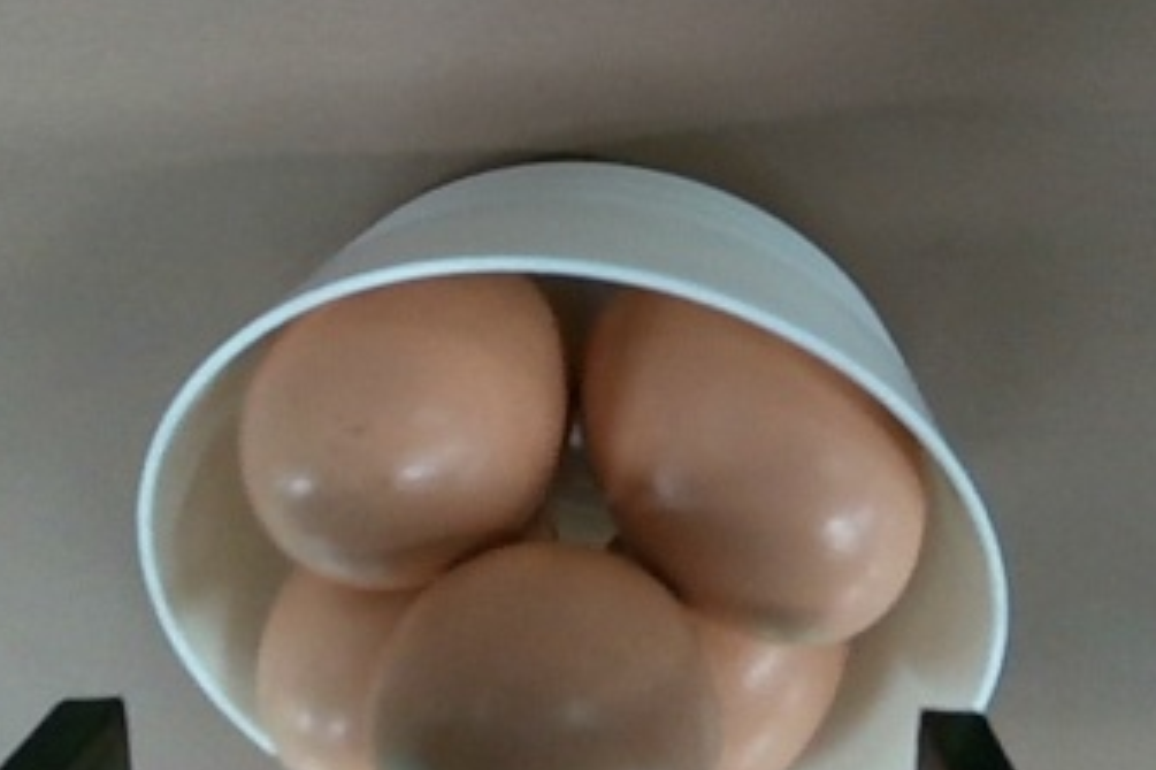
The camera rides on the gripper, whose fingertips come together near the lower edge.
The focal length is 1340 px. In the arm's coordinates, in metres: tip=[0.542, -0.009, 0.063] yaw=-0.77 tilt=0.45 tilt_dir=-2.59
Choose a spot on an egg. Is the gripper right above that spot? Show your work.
Egg: at (543, 719)
Going straight down, the gripper lands at: (535, 736)
Offset right in the picture ≈ 0.002 m
Offset up in the picture ≈ 0.011 m
Picture right, in the arm's axes = (cos(yaw), sin(yaw)) = (cos(-0.77), sin(-0.77)) = (0.718, -0.696)
Picture up, in the arm's axes = (-sin(yaw), cos(yaw)) = (0.696, 0.718)
Move = offset right × picture right + offset up × picture up = 0.002 × (0.718, -0.696) + 0.011 × (0.696, 0.718) = (0.009, 0.007) m
Goal = tip + move = (0.542, -0.009) + (0.009, 0.007) = (0.551, -0.002) m
Distance to move = √(0.009² + 0.007²) = 0.011 m
Lined up (within 0.02 m)? 0.011 < 0.02, so yes
